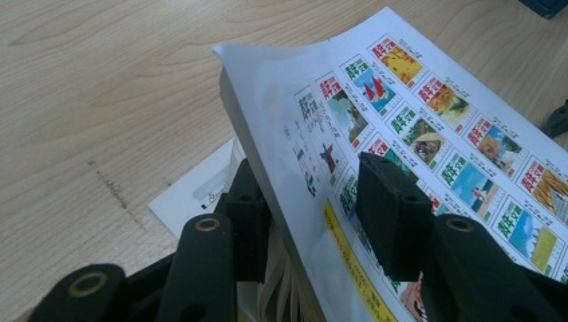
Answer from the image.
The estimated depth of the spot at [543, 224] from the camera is fifteen centimetres.
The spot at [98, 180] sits thirteen centimetres from the camera.
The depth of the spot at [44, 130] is fourteen centimetres.
